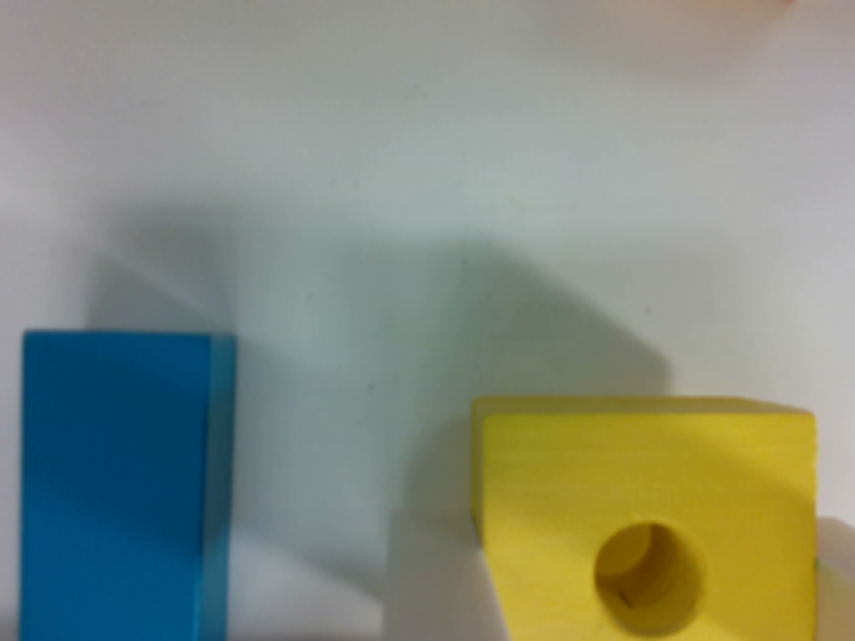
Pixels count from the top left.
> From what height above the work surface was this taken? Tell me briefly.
The lens's height over the work surface is 15.5 cm.
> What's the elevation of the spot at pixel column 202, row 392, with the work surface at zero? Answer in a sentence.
The spot at pixel column 202, row 392 is 2.8 cm above the work surface.
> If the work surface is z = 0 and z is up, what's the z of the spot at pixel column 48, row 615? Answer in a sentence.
Relative to the work surface, the height of the spot at pixel column 48, row 615 is 2.8 cm.
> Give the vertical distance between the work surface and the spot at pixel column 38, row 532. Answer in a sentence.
Measured up from the work surface, the spot at pixel column 38, row 532 is at 2.8 cm.
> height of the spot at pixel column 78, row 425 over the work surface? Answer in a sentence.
Relative to the work surface, the height of the spot at pixel column 78, row 425 is 2.8 cm.
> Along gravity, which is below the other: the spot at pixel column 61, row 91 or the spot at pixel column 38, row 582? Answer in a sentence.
Of the spot at pixel column 61, row 91 and the spot at pixel column 38, row 582, the spot at pixel column 61, row 91 is lower.
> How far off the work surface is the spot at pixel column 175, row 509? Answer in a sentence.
Measured up from the work surface, the spot at pixel column 175, row 509 is at 2.8 cm.
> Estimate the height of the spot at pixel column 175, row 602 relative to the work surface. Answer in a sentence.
Relative to the work surface, the height of the spot at pixel column 175, row 602 is 2.8 cm.
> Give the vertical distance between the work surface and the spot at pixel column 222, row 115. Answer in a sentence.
The spot at pixel column 222, row 115 is 0.0 cm above the work surface.
